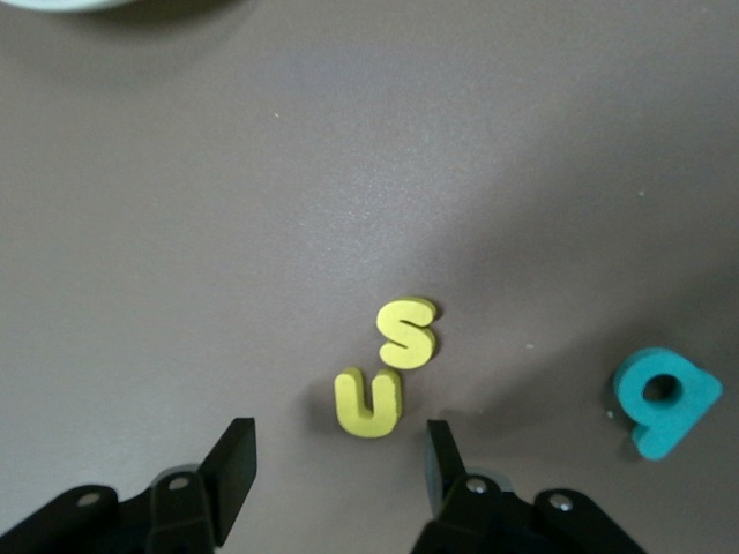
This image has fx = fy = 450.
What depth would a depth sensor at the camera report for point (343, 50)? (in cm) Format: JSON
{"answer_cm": 16.0}
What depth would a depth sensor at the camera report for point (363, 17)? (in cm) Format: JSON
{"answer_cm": 15.6}
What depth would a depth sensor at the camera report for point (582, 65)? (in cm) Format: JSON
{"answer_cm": 13.9}
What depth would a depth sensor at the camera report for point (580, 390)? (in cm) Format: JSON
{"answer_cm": 15.0}
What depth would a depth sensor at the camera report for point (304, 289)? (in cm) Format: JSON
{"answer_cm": 17.5}
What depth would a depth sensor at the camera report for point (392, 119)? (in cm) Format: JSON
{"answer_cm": 15.8}
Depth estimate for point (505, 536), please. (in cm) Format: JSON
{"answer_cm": 10.2}
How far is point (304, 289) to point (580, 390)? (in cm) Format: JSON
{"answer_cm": 10.5}
